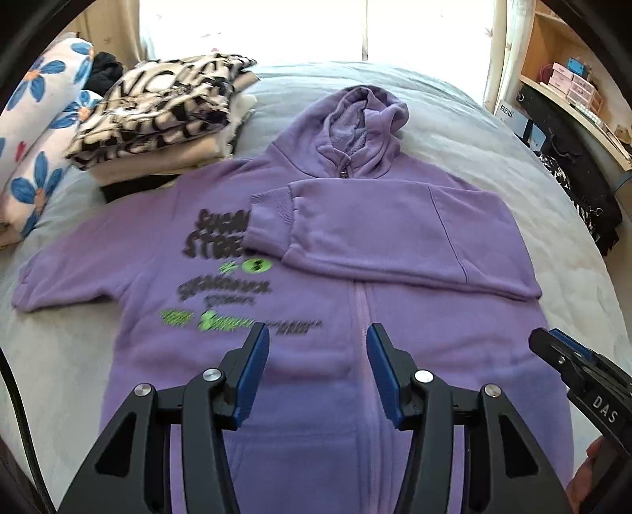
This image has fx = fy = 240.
Seen from the camera, the surface at (388, 215) lies at a depth of 26.5 cm.
For the surface at (333, 224) versus the surface at (307, 374), closer to the camera is the surface at (307, 374).
From the look of it, the surface at (286, 77) is 58.1 cm from the camera.
The camera is separated from the surface at (506, 307) by 21.1 cm.
From the lens, the surface at (271, 114) is about 43.3 cm away.
The surface at (478, 308) has a depth from the camera of 21.1 cm.
